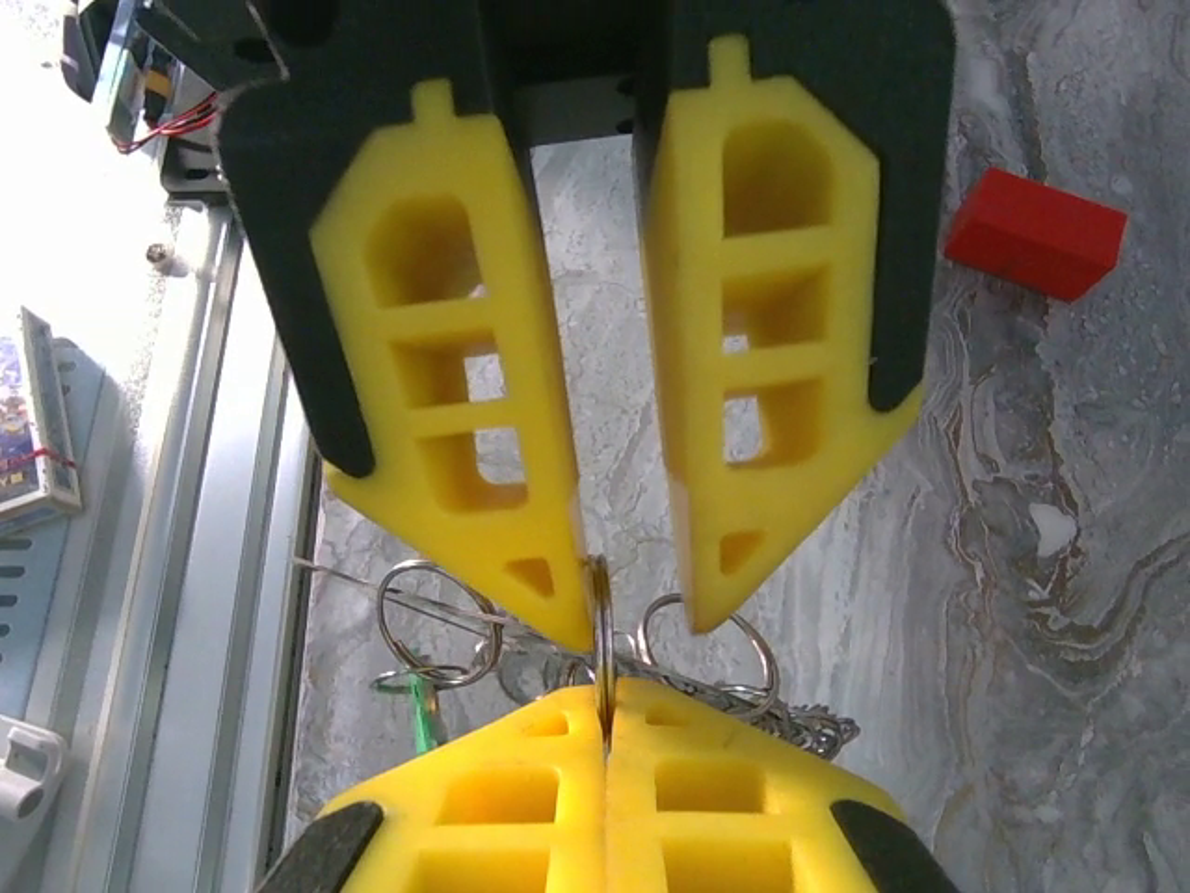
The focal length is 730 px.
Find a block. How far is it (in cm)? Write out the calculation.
Position in the image: (1023, 231)
Edges: (1020, 283), (1053, 189)
Size in the image = √((1053 - 1020)² + (283 - 189)²) = 100 px
Actual size ≈ 4.0 cm
Depth = focal length · actual size / size in the image = 730 · 4.0 / 100 = 29.2 cm
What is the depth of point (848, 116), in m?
0.066
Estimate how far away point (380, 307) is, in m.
0.071
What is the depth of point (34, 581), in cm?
27.7
